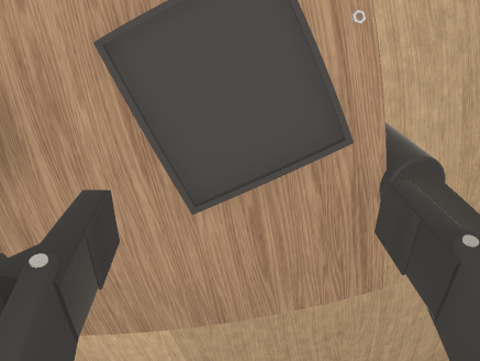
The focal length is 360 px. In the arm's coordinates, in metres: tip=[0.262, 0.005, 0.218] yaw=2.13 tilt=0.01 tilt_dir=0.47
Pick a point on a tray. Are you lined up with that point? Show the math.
Tray: pixel (227, 84)
Where the gripper would land: (226, 74)
Error right in the picture ≈ 0.002 m
Error up in the picture ≈ -0.010 m
Picture right, in the arm's axes = (cos(yaw), sin(yaw)) = (cos(2.13), sin(2.13)) = (-0.531, 0.848)
Picture up, in the arm's axes = (-sin(yaw), cos(yaw)) = (-0.848, -0.531)
Move = error right · picture right + error up · picture up = 0.002 · (-0.531, 0.848) + (-0.010) · (-0.848, -0.531) = (0.007, 0.007) m
Target = tip + move = (0.262, 0.005) + (0.007, 0.007) = (0.269, 0.012) m
Distance to move = √(0.007² + 0.007²) = 0.010 m
Lined up (within 0.02 m)? 0.010 < 0.02, so yes
